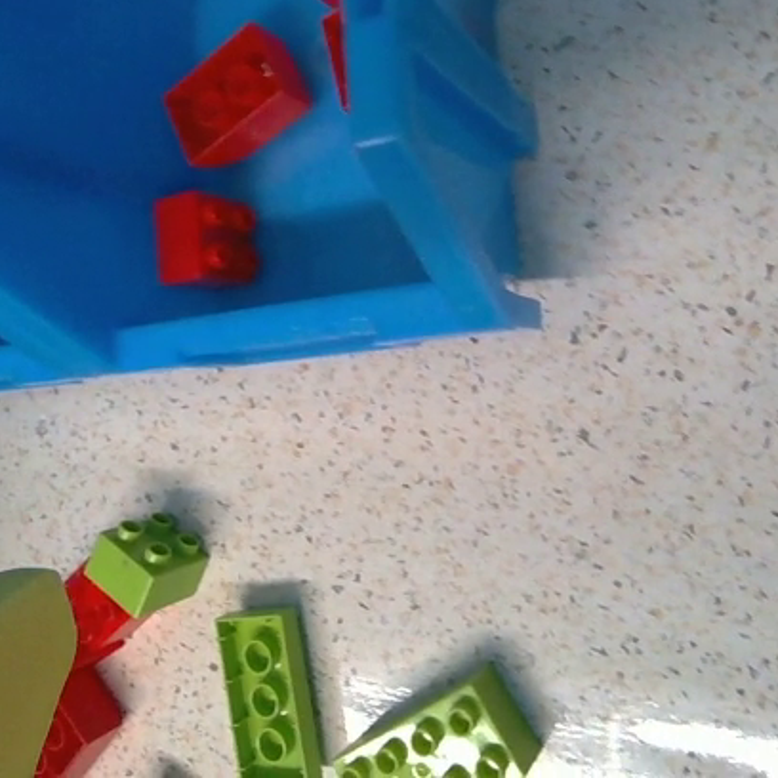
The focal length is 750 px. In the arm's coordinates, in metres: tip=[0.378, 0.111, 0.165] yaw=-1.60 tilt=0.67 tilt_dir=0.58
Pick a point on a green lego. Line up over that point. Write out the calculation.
Green lego: pixel (145, 563)
Going straight down, the gripper lands at: (638, 471)
Offset right in the image ≈ -0.177 m
Offset up in the image ≈ -0.039 m
Image right, in the arm's axes = (cos(yaw), sin(yaw)) = (cos(-1.60), sin(-1.60)) = (-0.029, -1.000)
Image up, in the arm's axes = (-sin(yaw), cos(yaw)) = (1.000, -0.029)
Move = offset right × image right + offset up × image up = -0.177 × (-0.029, -1.000) + (-0.039) × (1.000, -0.029) = (-0.034, 0.178) m
New position = tip + move = (0.378, 0.111) + (-0.034, 0.178) = (0.344, 0.289) m
Distance to move = √((-0.034)² + 0.178²) = 0.181 m
Lined up to begin with (within 0.02 m)? 0.181 ≥ 0.02, so no
